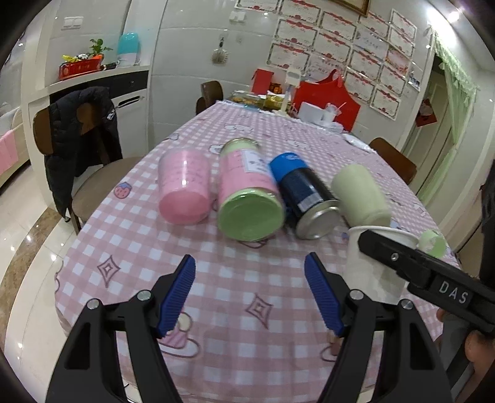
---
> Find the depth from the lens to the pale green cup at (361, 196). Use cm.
The pale green cup at (361, 196) lies at roughly 23.8 cm from the camera.
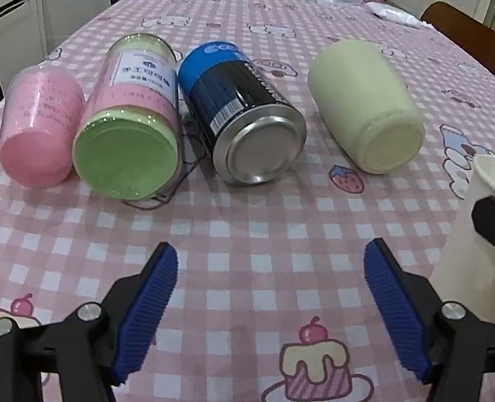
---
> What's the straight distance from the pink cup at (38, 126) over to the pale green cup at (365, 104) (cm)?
The distance separating the pink cup at (38, 126) and the pale green cup at (365, 104) is roughly 22.2 cm.
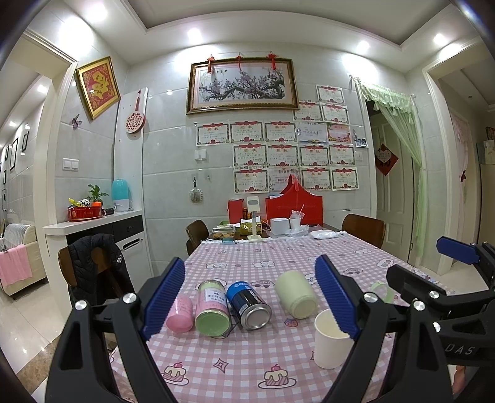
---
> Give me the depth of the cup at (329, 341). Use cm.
In this image, the depth of the cup at (329, 341) is roughly 18.8 cm.
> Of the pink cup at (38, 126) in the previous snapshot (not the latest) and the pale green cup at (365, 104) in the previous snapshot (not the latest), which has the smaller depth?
In the depth comparison of the pink cup at (38, 126) in the previous snapshot (not the latest) and the pale green cup at (365, 104) in the previous snapshot (not the latest), the closer one is the pink cup.
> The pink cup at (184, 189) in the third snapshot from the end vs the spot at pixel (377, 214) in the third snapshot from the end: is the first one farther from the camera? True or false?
false
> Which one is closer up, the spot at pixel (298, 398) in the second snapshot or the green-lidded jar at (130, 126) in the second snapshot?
Comparing the spot at pixel (298, 398) in the second snapshot and the green-lidded jar at (130, 126) in the second snapshot, the smaller distance from the camera belongs to the spot at pixel (298, 398) in the second snapshot.
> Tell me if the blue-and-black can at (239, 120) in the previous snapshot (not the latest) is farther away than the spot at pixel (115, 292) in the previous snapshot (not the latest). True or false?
true
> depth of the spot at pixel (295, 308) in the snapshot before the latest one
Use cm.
The spot at pixel (295, 308) in the snapshot before the latest one lies at roughly 16.9 cm from the camera.
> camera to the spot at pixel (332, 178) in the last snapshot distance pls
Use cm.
The range from the camera to the spot at pixel (332, 178) in the last snapshot is 151.9 cm.
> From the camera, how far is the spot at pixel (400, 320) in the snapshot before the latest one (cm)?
The spot at pixel (400, 320) in the snapshot before the latest one lies at roughly 8.2 cm from the camera.
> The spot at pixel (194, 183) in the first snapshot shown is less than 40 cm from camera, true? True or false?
true
